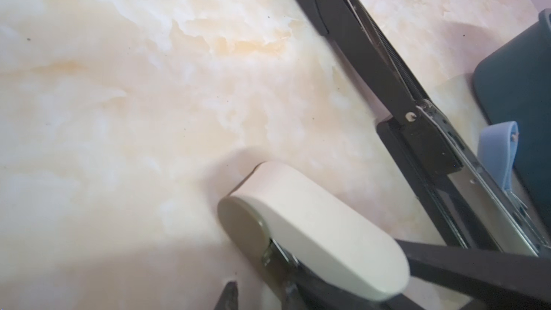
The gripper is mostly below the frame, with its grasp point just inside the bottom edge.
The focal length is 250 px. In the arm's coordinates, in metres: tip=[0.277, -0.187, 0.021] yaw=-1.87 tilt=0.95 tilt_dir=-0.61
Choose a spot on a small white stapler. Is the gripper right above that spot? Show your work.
Small white stapler: at (316, 231)
Where the gripper would land: (242, 293)
Gap right in the picture ≈ 0.011 m
Gap up in the picture ≈ 0.020 m
Picture right, in the arm's axes = (cos(yaw), sin(yaw)) = (cos(-1.87), sin(-1.87)) = (-0.295, -0.956)
Picture up, in the arm's axes = (-sin(yaw), cos(yaw)) = (0.956, -0.295)
Move = gap right * picture right + gap up * picture up = 0.011 * (-0.295, -0.956) + 0.020 * (0.956, -0.295) = (0.016, -0.016) m
New position = tip + move = (0.277, -0.187) + (0.016, -0.016) = (0.293, -0.203) m
Distance to move = sqrt(0.016^2 + (-0.016)^2) = 0.023 m
Lined up (within 0.02 m)? 0.023 >= 0.02, so no
